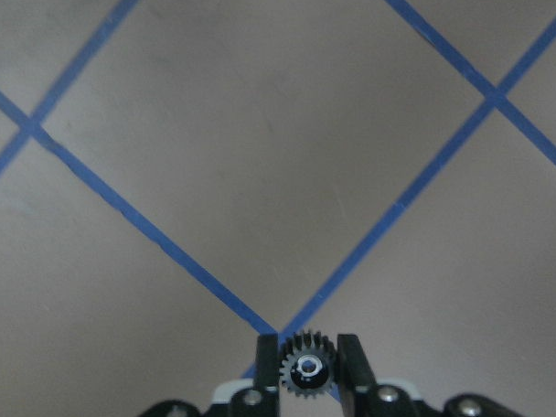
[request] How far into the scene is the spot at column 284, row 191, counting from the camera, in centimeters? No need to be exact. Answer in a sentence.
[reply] In this image, the depth of the spot at column 284, row 191 is roughly 31cm.
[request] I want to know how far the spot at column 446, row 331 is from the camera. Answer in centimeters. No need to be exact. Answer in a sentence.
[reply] In this image, the depth of the spot at column 446, row 331 is roughly 32cm.
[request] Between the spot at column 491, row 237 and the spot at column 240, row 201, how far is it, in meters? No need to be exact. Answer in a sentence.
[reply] The vector from the spot at column 240, row 201 to the spot at column 491, row 237 has a length of 0.19m.
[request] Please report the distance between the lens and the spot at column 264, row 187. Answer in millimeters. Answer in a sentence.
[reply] The depth of the spot at column 264, row 187 is 310mm.
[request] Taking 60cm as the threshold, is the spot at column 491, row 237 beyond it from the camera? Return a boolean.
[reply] False
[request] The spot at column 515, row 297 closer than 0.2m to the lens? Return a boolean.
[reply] False
